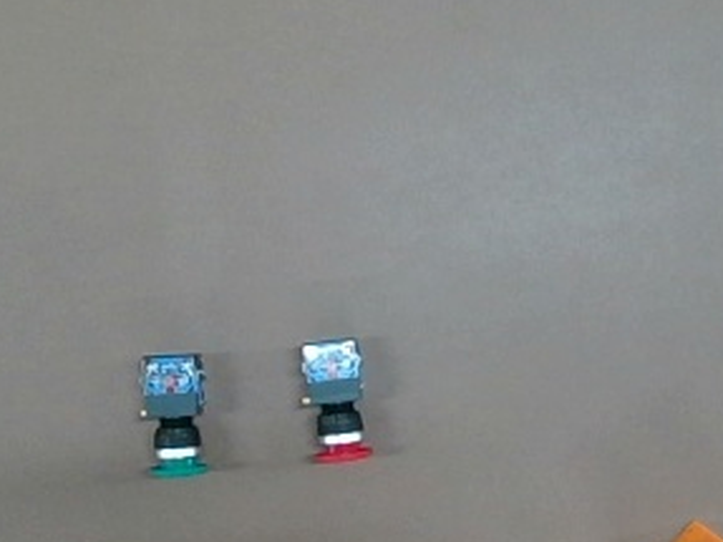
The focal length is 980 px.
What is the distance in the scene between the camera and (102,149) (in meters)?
0.652

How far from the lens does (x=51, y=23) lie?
0.654 metres

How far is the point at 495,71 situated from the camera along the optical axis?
0.642m

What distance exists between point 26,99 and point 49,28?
0.156ft

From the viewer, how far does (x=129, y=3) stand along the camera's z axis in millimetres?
652

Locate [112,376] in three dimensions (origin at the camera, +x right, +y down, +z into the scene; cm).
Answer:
(-16.6, 7.1, 65.0)

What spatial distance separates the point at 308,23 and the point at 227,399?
24.9 cm

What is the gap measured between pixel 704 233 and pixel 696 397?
0.108 meters

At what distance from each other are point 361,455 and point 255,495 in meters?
0.083

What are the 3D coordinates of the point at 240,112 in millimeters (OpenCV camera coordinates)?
(-78, -101, 649)

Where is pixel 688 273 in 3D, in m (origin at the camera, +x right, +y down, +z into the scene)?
(0.215, 0.002, 0.635)

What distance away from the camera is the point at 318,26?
2.122ft

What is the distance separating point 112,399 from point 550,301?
11.72 inches

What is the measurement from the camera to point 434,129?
0.643 meters

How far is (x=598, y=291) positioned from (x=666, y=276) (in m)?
0.046

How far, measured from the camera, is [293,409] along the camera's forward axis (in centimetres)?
64.5

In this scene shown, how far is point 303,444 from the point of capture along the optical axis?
64.5 centimetres

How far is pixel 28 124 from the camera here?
0.655 meters
